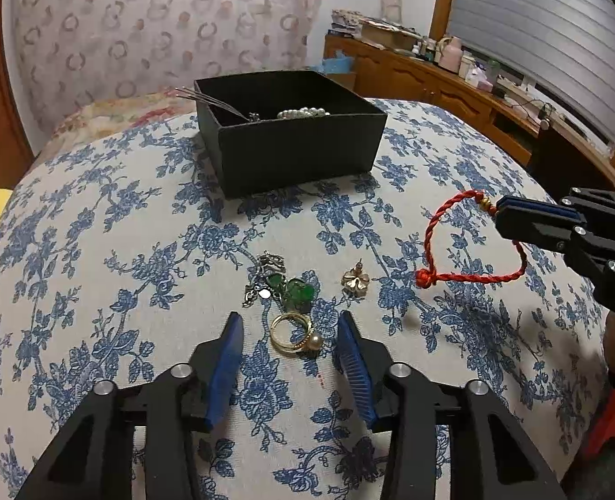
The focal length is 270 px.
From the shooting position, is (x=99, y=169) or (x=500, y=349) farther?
(x=99, y=169)

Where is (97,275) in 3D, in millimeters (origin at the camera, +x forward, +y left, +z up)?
(131, 130, -16)

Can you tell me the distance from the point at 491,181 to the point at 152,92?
2.115 metres

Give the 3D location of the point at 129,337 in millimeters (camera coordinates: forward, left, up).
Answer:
(113, 91, -46)

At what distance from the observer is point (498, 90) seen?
3.663ft

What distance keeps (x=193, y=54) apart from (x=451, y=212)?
206.3 centimetres

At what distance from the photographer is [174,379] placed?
6.8 centimetres

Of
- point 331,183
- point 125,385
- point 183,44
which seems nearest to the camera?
point 125,385

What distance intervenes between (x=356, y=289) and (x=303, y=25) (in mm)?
2284

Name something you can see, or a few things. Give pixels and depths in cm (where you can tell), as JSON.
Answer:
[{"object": "gold flower earring", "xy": [355, 280], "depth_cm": 15.2}, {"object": "wooden cabinet", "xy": [469, 83], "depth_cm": 108.1}, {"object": "blue-flowered cloth", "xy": [115, 260], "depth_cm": 14.1}, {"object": "silver chain", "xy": [292, 291]}, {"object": "black box", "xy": [292, 158], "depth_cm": 18.1}, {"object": "pearl", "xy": [293, 335], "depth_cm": 12.9}]

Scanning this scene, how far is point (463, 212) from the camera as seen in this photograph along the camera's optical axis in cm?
21.4

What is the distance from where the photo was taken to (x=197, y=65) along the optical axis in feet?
5.011

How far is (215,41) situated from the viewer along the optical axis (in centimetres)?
144.5

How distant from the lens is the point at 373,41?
142.3cm

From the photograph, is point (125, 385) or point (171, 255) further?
point (171, 255)

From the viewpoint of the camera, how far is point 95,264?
0.445 feet

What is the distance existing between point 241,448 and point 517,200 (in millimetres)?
182

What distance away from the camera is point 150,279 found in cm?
13.7
